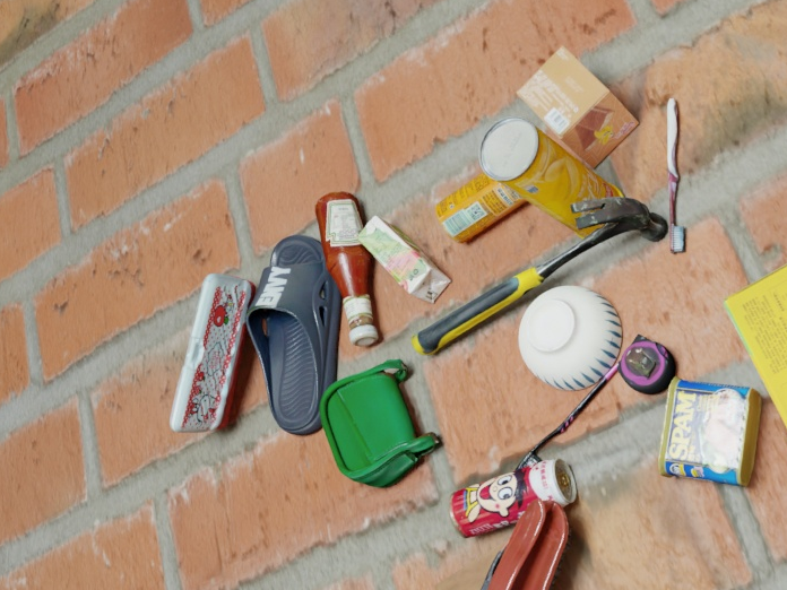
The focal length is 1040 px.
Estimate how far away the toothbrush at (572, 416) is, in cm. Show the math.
Edge pixels: (618, 367), (519, 469)
Real span parallel to the image plane ≈ 15.6 cm
Span in the image = sqrt((618 - 519)^2 + (469 - 367)^2) = 142 px
Distance = focal length * real span / span in the image = 1040 * 15.6 / 142 = 114.3 cm
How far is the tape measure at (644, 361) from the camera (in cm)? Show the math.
Edge pixels: (623, 350), (671, 381)
Real span parallel to the image plane ≈ 6.1 cm
Span in the image = sqrt((671 - 623)^2 + (381 - 350)^2) = 57 px
Distance = focal length * real span / span in the image = 1040 * 6.1 / 57 = 111.3 cm
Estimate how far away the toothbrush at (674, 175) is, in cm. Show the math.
Edge pixels: (669, 99), (678, 253)
Real span parallel to the image plane ≈ 17.4 cm
Span in the image = sqrt((678 - 669)^2 + (253 - 99)^2) = 154 px
Distance = focal length * real span / span in the image = 1040 * 17.4 / 154 = 117.5 cm
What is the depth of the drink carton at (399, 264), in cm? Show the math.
Edge pixels: (364, 225), (439, 296)
Real span parallel to the image plane ≈ 12.7 cm
Span in the image = sqrt((439 - 364)^2 + (296 - 225)^2) = 103 px
Distance = focal length * real span / span in the image = 1040 * 12.7 / 103 = 128.2 cm
